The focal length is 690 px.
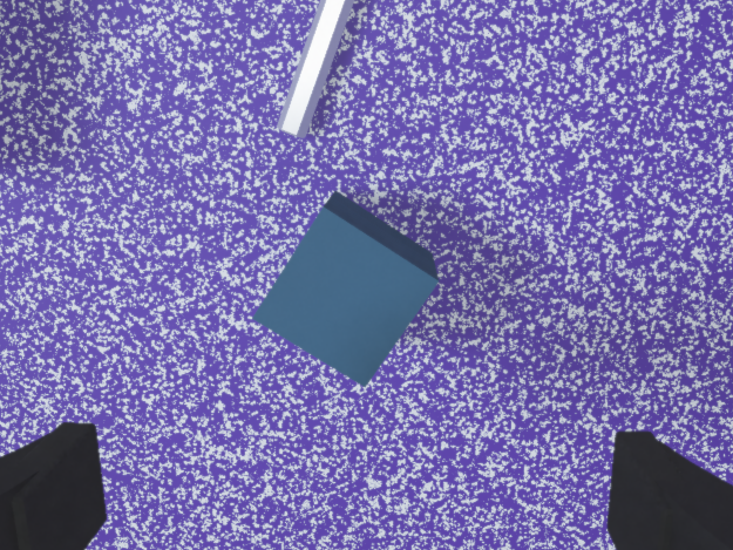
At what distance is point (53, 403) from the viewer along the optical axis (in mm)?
212

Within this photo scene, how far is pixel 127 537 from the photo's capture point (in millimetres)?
222

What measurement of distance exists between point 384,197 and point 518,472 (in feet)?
0.309

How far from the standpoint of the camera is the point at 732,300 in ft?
0.641

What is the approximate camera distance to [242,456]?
8.41 inches

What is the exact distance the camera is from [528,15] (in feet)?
0.590

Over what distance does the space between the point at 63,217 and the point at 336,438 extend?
10.1cm

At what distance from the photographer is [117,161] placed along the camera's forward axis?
0.194 m

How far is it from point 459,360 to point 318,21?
102mm

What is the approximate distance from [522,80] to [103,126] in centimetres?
11.4

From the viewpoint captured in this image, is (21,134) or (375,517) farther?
(375,517)

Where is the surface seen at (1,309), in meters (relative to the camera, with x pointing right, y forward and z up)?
(-0.106, 0.205, -0.010)

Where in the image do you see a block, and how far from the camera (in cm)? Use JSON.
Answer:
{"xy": [350, 290], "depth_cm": 16.6}

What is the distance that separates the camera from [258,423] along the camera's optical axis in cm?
21.1

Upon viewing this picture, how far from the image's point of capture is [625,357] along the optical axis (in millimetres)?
201

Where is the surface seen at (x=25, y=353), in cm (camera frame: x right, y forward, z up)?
(-10.0, 20.8, -2.3)
